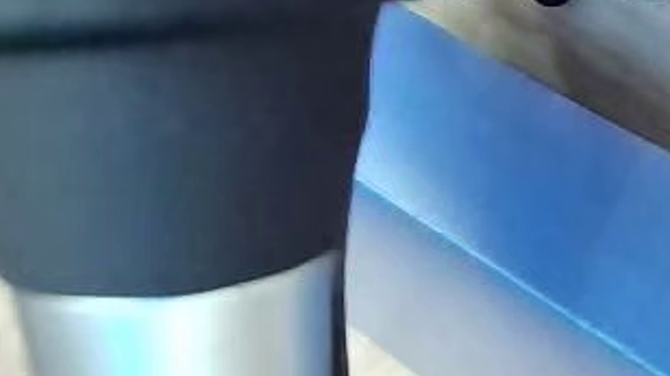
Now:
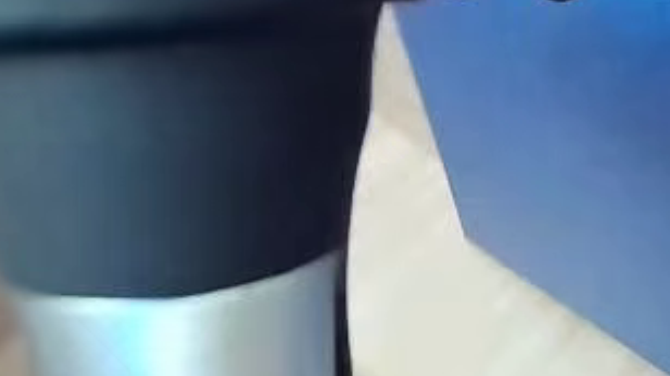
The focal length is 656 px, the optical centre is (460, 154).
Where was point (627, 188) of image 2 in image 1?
hidden
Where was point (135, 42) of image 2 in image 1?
on the gripper
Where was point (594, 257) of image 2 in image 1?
hidden
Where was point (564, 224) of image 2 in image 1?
hidden
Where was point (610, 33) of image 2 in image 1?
hidden
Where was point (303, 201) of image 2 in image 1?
on the gripper
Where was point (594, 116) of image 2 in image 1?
hidden
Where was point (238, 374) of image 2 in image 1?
on the gripper
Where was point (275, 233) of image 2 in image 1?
on the gripper
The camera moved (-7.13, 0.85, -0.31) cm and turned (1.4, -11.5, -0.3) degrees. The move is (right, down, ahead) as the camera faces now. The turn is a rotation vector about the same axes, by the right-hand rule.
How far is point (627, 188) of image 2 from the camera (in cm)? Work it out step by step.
Match in image 1: hidden, so can't triangulate
Estimated depth ≈ 24.3 cm
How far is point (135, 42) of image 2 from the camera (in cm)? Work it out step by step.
Match in image 1: it moves with the camera, so can't triangulate
Estimated depth ≈ 4.8 cm
